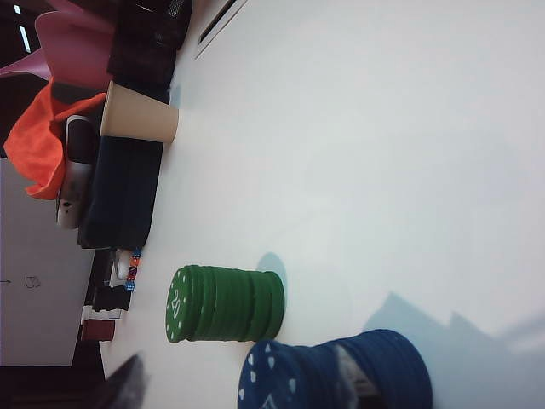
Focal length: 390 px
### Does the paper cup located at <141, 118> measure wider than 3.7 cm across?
yep

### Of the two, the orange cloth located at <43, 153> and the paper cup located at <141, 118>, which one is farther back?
the orange cloth

